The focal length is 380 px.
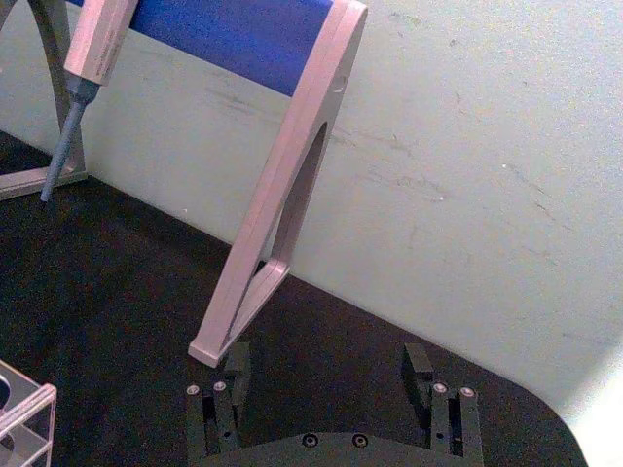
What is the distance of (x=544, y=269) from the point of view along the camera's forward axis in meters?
0.379

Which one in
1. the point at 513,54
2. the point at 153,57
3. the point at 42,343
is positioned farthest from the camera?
the point at 153,57

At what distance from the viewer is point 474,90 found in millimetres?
342

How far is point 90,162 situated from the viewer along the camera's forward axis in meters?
0.483

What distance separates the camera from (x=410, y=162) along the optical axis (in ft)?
1.242

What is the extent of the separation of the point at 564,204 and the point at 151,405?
385mm

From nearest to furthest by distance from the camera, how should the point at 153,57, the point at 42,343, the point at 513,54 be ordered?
the point at 42,343 → the point at 513,54 → the point at 153,57

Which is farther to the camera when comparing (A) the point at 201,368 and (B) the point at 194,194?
(B) the point at 194,194

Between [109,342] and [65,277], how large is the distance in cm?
8.3

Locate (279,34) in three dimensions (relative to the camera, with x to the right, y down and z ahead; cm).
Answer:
(-2.0, -13.5, 25.8)

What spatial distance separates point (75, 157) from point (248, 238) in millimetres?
304

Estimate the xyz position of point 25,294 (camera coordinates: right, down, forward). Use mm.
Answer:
(-220, 47, 294)

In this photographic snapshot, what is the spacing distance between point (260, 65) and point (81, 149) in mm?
301

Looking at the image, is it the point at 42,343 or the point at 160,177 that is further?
the point at 160,177

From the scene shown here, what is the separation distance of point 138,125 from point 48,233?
0.524 feet

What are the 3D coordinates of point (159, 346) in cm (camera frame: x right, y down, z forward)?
(-11.7, 8.8, 29.6)

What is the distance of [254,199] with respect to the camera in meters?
0.272

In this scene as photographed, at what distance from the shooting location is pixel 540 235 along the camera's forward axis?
369 mm

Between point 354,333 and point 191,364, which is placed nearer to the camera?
point 191,364

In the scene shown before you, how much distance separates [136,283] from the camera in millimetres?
347

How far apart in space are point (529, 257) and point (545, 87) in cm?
16.0

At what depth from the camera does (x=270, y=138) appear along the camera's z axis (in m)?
0.411

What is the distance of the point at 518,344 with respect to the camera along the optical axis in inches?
16.18
